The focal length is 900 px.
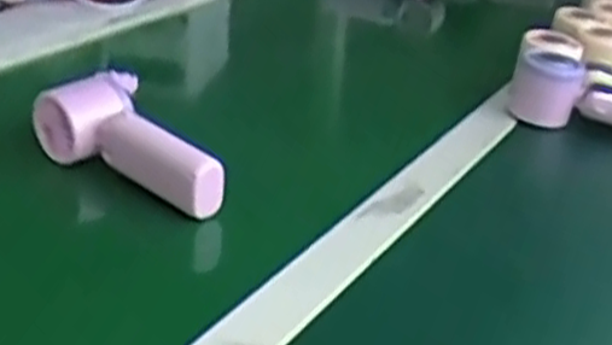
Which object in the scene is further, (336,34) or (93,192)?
(336,34)

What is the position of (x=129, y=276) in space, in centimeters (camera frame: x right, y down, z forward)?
(-13.9, 8.3, 71.5)

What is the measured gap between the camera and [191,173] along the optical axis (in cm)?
59.7

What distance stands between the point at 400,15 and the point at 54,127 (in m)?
0.743

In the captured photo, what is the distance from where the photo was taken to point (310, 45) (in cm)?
150.5

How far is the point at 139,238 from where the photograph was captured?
694mm

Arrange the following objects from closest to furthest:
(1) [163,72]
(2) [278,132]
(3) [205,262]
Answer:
(3) [205,262] → (1) [163,72] → (2) [278,132]

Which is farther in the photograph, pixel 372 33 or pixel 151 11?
pixel 372 33

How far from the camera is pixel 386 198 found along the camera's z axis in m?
0.647

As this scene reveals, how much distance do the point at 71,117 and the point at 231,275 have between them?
1.356 m

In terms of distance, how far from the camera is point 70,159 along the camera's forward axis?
2.210 feet

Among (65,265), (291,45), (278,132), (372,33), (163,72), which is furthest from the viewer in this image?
(278,132)

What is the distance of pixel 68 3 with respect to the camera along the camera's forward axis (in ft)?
3.430

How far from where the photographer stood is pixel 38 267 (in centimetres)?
74.4

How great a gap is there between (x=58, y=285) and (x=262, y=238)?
117.5cm

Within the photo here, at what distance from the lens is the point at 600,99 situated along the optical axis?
77.2cm

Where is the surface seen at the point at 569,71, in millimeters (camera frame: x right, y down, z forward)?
(233, -89, 785)

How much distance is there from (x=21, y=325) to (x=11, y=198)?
0.363 ft

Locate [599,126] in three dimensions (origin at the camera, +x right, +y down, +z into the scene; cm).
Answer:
(26.0, -4.1, 78.4)

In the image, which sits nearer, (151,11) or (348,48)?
(151,11)

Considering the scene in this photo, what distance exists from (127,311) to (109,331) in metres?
0.028

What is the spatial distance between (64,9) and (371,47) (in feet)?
1.819

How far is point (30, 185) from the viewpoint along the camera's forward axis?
0.723 m
